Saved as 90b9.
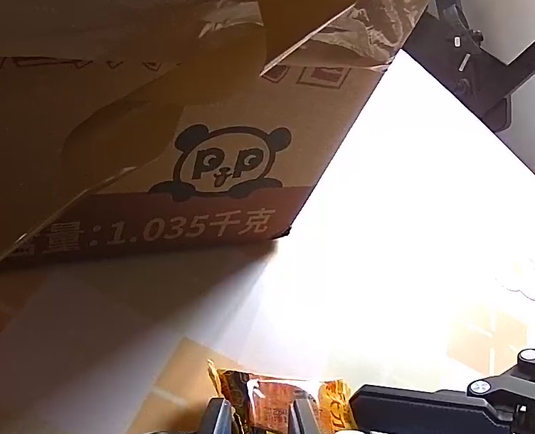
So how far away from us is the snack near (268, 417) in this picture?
About 14.4 cm from the camera.
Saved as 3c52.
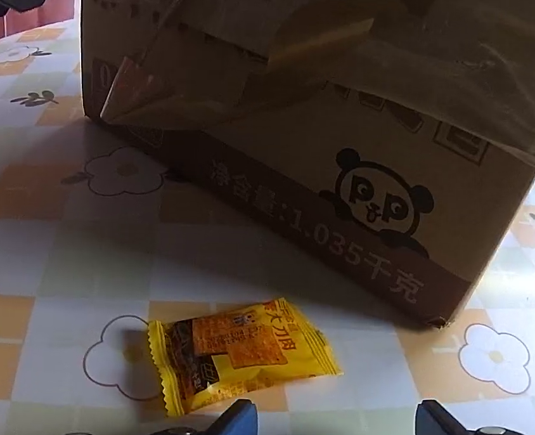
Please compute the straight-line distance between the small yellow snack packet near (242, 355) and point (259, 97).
They're about 10.0 cm apart.
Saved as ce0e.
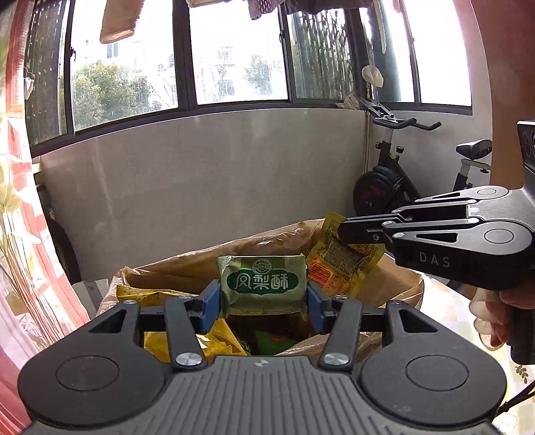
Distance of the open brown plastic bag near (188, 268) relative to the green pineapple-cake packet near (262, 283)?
My estimate is 19.7 cm.
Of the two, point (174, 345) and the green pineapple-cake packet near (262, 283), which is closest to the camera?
It's point (174, 345).
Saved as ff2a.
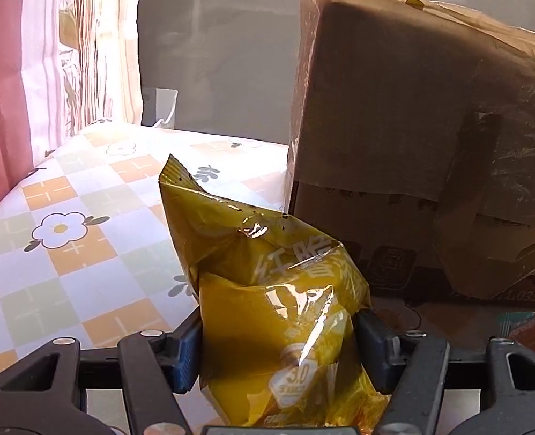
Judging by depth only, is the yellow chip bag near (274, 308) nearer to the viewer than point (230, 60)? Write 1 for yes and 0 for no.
1
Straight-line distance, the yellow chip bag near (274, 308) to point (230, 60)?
That's roughly 141.8 cm.
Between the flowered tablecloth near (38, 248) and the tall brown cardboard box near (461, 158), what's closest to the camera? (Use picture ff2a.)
The closer one is the tall brown cardboard box.
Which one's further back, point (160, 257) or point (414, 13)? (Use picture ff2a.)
Point (160, 257) is the more distant one.
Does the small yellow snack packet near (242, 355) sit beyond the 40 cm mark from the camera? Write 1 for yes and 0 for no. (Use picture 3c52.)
0
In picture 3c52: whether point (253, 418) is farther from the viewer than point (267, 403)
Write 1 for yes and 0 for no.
0
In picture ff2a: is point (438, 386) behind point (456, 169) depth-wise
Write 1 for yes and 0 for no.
0
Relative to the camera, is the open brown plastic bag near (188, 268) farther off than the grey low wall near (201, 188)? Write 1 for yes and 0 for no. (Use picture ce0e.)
0
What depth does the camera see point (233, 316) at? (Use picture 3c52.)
18.2 cm, roughly.
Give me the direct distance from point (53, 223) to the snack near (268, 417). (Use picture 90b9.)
It's about 8.8 cm.
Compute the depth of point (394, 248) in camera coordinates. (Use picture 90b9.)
Looks like 26.3 cm.
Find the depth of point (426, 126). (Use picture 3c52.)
Maybe 16.7 cm.
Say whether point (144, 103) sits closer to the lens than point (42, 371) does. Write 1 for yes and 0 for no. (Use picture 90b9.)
1
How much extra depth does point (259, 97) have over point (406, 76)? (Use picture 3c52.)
2.8 cm.
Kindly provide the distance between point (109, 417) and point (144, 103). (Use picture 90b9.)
About 9.0 cm.
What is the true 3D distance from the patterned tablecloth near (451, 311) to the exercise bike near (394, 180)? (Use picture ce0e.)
They're about 120.2 cm apart.
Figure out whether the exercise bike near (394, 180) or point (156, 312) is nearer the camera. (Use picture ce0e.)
Point (156, 312) is in front.
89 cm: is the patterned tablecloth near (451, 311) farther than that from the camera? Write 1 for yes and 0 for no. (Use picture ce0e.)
0
